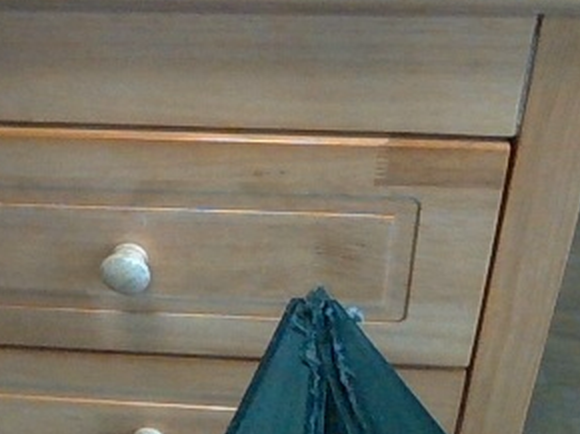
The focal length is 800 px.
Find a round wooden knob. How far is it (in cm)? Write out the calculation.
Position in the image: (129, 275)
Endpoints: (126, 245), (126, 295)
Span in the image = 295 - 245 = 50 px
Real span: about 2.6 cm
Distance = focal length * real span / span in the image = 800 * 2.6 / 50 = 41.6 cm
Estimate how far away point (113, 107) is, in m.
0.378
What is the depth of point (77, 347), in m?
0.461
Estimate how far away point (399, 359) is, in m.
0.446
